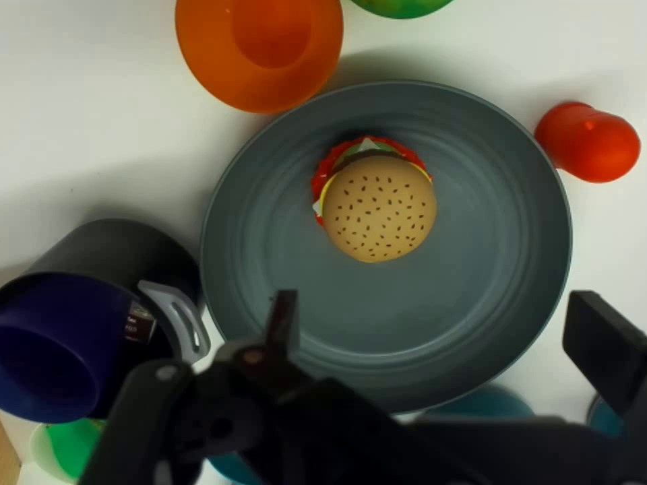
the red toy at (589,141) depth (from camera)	11.1 inches.
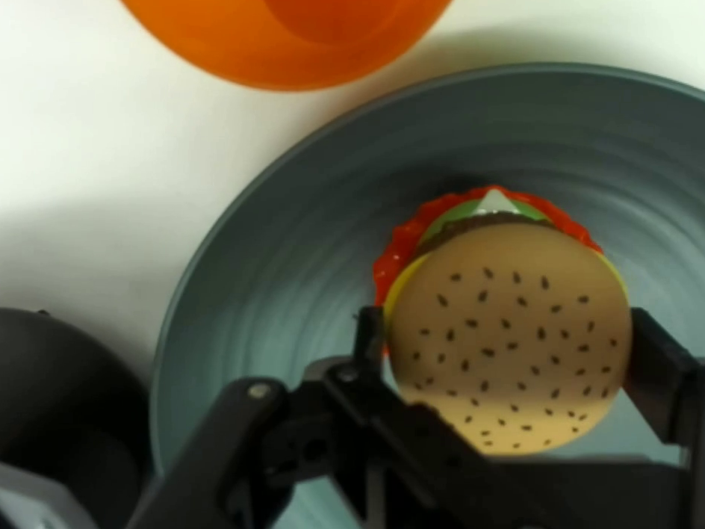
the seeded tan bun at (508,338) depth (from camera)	5.2 inches.
